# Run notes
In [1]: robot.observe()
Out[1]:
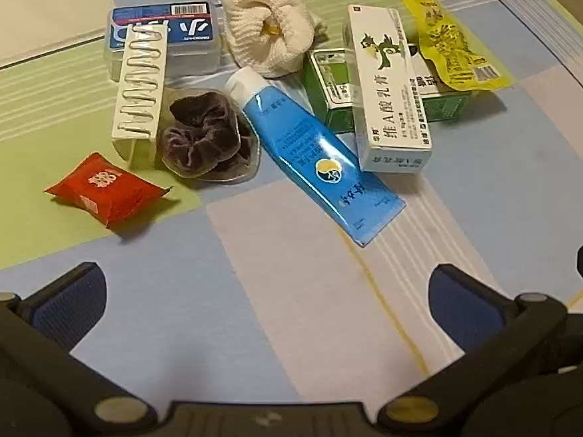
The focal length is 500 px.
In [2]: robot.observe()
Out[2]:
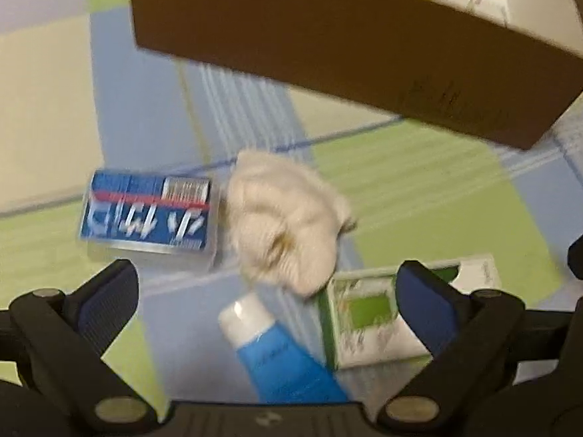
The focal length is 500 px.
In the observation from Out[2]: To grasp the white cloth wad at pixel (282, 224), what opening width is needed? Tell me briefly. I'd put it at 7.0 cm.
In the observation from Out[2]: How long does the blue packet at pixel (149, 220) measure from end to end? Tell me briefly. That's around 7.6 cm.
